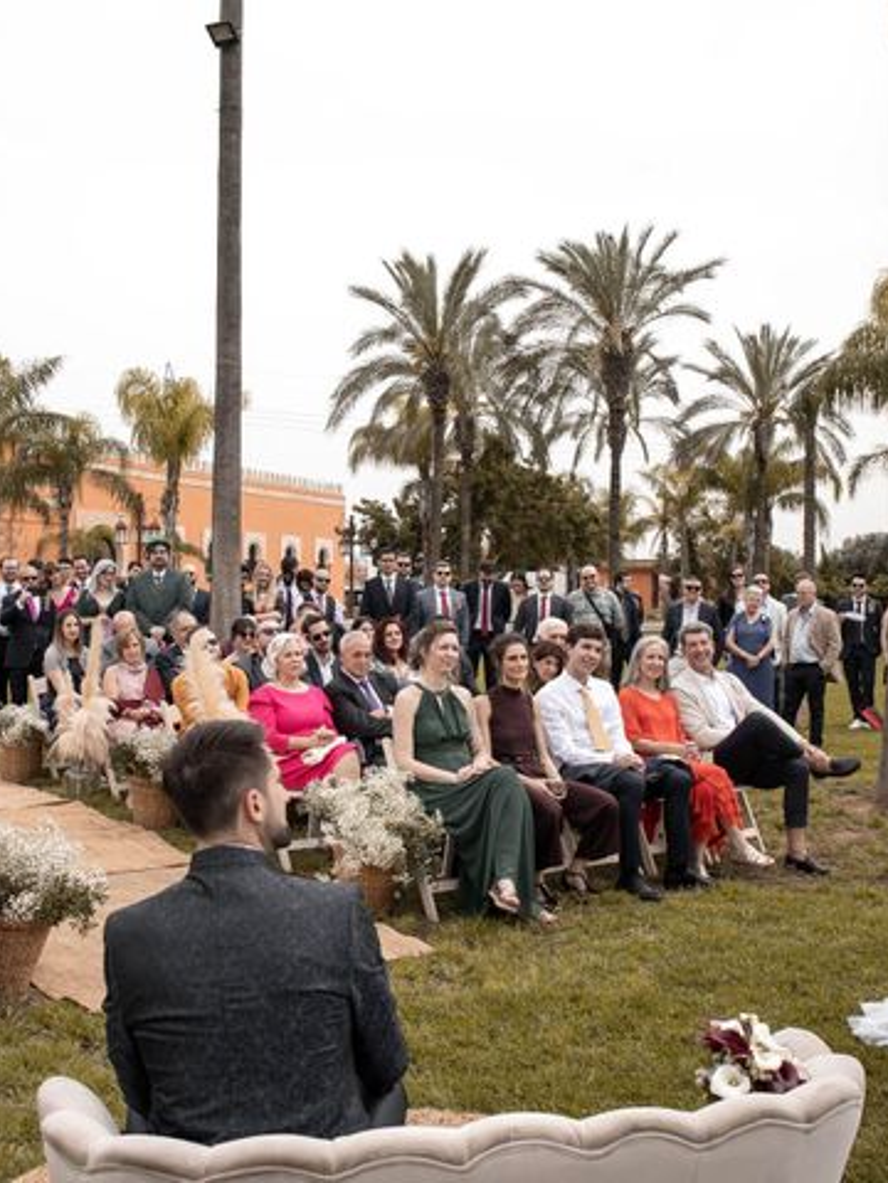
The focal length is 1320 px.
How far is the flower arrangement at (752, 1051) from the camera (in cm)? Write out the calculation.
Endpoints: (697, 1077), (807, 1078)
True size: about 23.4 cm
Size in pixels = sqrt((807 - 697)^2 + (1078 - 1077)^2) = 110 px
Distance = focal length * true size / size in pixels = 1320 * 23.4 / 110 = 280.8 cm
